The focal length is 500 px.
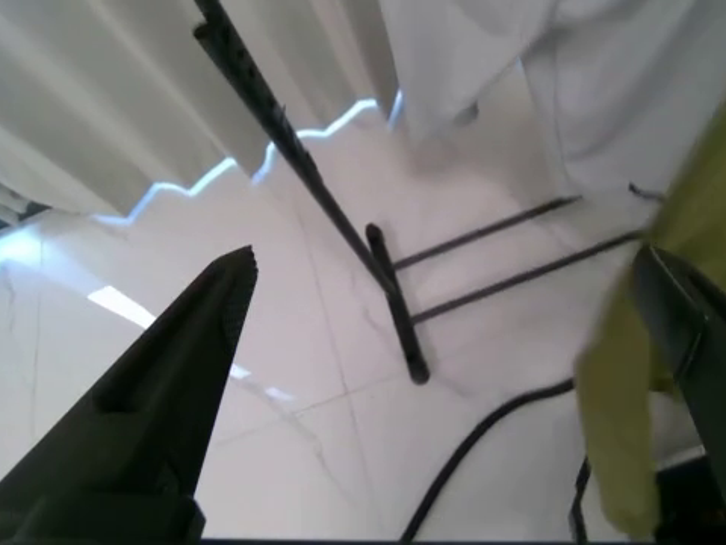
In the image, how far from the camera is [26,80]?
3.730ft

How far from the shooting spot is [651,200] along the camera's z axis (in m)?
0.749

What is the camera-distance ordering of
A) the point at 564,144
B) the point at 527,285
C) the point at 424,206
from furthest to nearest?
the point at 424,206
the point at 527,285
the point at 564,144

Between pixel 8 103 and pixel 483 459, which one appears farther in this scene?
pixel 8 103

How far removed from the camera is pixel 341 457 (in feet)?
3.340

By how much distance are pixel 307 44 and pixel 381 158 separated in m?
0.329

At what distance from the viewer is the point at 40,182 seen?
4.472ft

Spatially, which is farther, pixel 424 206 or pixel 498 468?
pixel 424 206

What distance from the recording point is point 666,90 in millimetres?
561

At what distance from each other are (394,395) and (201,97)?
84.2cm

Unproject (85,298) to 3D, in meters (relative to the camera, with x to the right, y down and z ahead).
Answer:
(-0.746, 0.072, 1.390)

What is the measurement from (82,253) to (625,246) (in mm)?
1436

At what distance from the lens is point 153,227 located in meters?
1.436

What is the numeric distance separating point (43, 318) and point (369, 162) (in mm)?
983

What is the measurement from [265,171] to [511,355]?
2.776ft

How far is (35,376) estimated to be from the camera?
132.2cm

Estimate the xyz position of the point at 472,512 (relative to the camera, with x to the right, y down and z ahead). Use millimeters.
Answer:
(207, 450, 903)

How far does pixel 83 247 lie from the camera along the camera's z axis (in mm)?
1476

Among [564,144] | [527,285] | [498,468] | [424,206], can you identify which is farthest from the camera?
[424,206]

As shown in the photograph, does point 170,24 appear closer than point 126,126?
Yes

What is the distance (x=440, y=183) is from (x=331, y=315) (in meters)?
0.427

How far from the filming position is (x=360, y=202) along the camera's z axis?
4.195 ft

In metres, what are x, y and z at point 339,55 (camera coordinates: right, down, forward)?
(-0.056, -0.548, 1.250)
